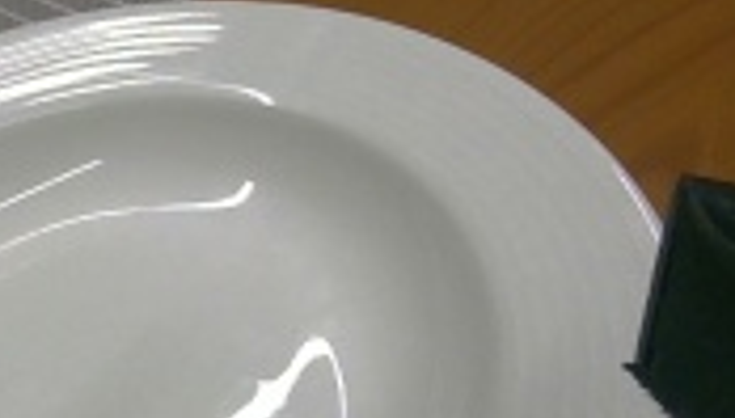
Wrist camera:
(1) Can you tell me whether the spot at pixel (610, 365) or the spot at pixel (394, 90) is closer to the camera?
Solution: the spot at pixel (610, 365)
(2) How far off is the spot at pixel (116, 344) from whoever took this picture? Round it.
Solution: roughly 19 centimeters
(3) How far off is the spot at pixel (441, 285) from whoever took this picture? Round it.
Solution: roughly 18 centimeters
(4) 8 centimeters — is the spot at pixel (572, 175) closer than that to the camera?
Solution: no
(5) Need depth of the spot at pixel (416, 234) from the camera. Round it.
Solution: roughly 19 centimeters
